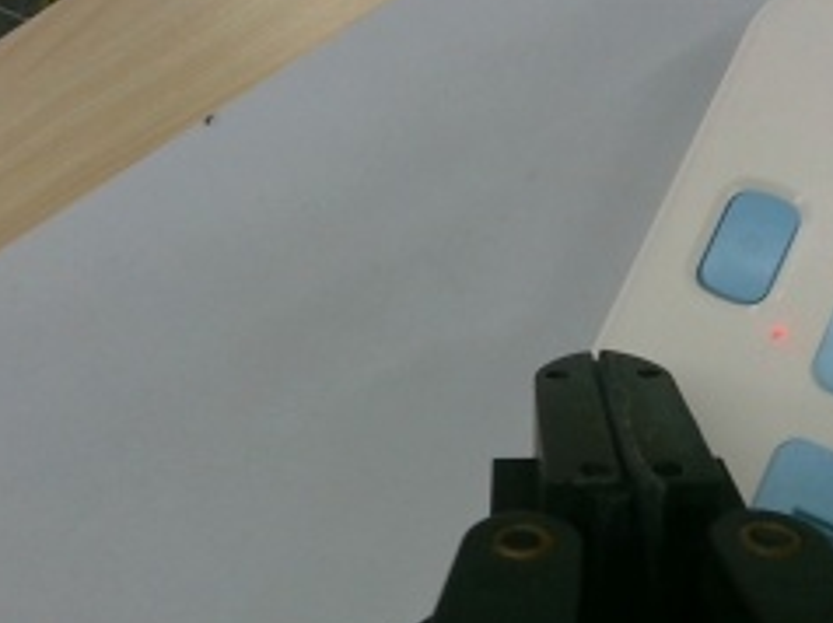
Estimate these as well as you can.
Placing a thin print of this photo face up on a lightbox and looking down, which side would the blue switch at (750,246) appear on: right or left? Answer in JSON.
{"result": "right"}
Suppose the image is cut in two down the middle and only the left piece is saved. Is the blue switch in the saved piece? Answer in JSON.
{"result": "no"}
